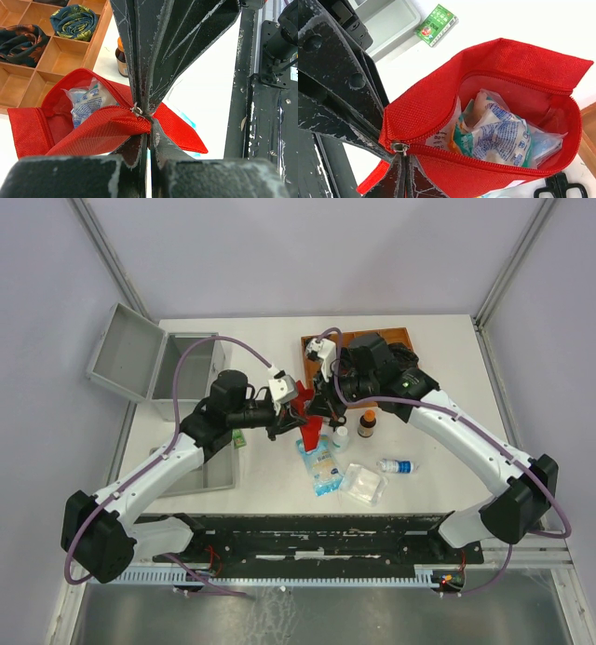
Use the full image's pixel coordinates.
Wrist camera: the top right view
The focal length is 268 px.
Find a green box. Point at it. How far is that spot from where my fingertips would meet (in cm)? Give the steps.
Where the fingertips would meet: pixel (406, 160), depth ≈ 14.9 cm
Green box: pixel (437, 24), depth ≈ 40.1 cm
Ahead = object depth - fingertip depth = 40.1 - 14.9 = 25.2 cm
Right of the fingertips ≈ 4.3 cm
Down from the fingertips ≈ -17.5 cm
Distance = √(ahead² + right² + down²) = √(25.2² + 4.3² + (-17.5)²) = 31.0 cm
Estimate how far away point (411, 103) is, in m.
0.143
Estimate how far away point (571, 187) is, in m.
0.339
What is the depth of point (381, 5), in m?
0.446
